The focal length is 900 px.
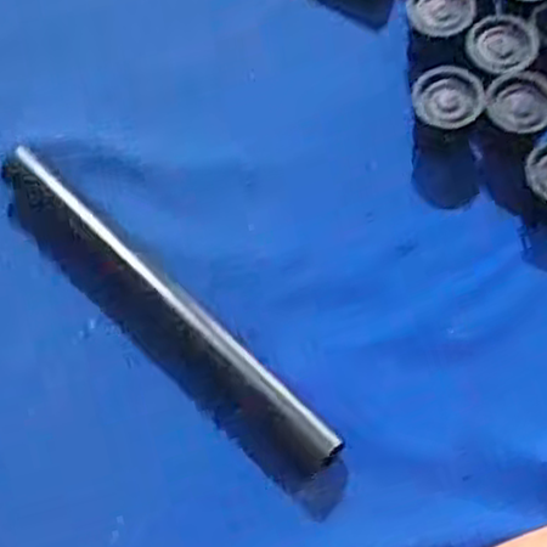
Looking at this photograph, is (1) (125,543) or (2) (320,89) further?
(2) (320,89)

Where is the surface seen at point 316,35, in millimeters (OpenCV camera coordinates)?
(24, -131, 509)

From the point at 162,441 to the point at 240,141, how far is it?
17.8cm

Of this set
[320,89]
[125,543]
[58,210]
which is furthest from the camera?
[320,89]

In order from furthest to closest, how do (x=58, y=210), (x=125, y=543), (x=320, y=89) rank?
1. (x=320, y=89)
2. (x=58, y=210)
3. (x=125, y=543)

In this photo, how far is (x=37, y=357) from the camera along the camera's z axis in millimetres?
439

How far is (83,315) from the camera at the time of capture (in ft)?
1.46

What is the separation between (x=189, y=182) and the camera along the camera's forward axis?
1.644 ft

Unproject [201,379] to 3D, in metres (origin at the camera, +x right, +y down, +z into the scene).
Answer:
(-0.034, 0.050, 0.420)

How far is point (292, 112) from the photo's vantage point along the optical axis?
1.651 feet

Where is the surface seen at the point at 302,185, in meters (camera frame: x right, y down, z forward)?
(0.016, -0.047, 0.493)

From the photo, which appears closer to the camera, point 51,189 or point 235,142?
point 51,189

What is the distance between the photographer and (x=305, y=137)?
1.630 feet

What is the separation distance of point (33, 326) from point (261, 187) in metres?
0.14

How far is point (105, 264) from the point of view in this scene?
1.448 feet

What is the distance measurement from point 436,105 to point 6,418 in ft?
0.85

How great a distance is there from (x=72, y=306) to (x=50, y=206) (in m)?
0.05

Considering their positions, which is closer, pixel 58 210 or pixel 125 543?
pixel 125 543

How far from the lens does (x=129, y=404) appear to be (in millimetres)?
426

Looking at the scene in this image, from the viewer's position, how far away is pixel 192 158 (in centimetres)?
50.7

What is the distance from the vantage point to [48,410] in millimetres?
428

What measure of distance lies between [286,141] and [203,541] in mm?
221

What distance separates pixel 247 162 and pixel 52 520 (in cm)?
21.5
